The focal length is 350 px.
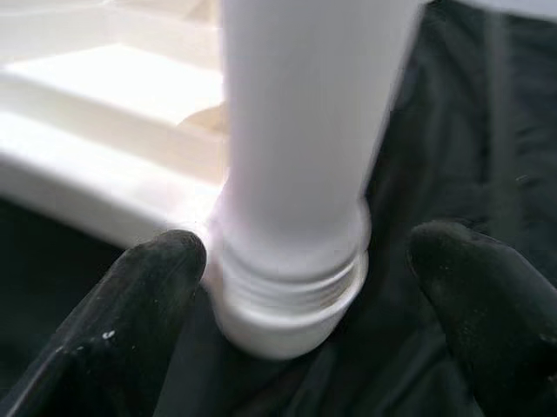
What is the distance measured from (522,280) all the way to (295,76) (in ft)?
0.186

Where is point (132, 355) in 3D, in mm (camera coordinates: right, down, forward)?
(-25, 26, 61)

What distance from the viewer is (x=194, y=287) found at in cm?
8.8

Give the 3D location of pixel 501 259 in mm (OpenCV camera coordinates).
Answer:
(45, 11, 71)

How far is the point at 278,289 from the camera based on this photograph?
0.318 ft

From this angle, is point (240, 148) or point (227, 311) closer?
point (240, 148)

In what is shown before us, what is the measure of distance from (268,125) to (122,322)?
0.144 ft

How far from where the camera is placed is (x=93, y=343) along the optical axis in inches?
2.17

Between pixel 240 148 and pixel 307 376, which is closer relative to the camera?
pixel 240 148

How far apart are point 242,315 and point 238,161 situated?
4.9cm

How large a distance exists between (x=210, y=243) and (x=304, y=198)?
0.122 ft

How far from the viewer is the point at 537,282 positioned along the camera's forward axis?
2.61 inches

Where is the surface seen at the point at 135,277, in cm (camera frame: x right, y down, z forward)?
(-2.7, 1.4, 6.8)

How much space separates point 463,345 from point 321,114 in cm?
5.7

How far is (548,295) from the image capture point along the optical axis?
6.5cm

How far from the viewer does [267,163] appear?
2.94 inches

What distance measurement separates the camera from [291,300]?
99mm

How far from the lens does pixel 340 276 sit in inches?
4.17

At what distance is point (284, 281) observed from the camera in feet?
0.314

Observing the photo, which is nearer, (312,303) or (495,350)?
(495,350)
